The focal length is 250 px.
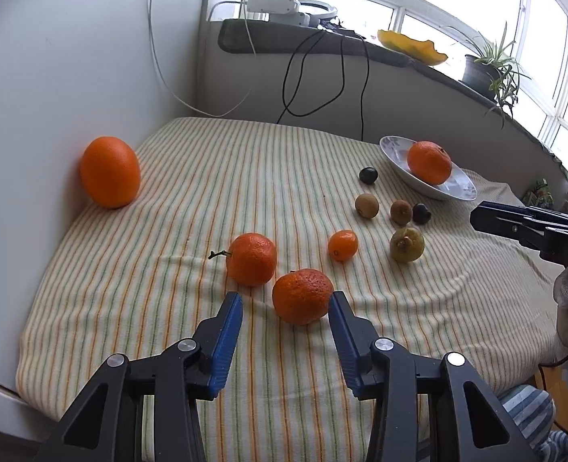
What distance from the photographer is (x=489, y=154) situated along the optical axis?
1.801ft

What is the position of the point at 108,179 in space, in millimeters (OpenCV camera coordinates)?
(-163, -48, 184)

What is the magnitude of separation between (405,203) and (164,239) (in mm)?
243

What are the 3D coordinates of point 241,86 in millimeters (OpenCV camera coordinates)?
(-94, -317, 472)

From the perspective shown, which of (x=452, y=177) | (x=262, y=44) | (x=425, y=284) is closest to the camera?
(x=425, y=284)

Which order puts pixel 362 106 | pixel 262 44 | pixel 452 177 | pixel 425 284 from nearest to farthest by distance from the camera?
pixel 425 284, pixel 452 177, pixel 262 44, pixel 362 106

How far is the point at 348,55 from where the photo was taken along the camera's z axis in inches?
16.49

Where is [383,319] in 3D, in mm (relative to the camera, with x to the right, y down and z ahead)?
(74, 66, 165)

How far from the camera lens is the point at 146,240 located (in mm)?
186

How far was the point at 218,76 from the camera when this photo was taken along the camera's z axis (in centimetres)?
45.8

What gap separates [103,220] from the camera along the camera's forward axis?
0.19 meters

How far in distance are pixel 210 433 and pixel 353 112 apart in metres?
0.60

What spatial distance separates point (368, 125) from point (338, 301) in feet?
1.79

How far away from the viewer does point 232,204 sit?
235mm

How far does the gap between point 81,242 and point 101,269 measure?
4.7 cm

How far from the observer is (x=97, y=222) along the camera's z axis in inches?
7.44

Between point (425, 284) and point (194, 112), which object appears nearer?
point (425, 284)

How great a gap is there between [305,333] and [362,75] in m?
0.53

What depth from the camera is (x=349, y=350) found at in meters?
0.08

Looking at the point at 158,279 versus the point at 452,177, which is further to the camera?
the point at 452,177

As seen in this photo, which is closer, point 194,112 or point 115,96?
point 115,96

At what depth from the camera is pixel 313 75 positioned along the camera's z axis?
1.482 feet

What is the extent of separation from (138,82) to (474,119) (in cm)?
77.2
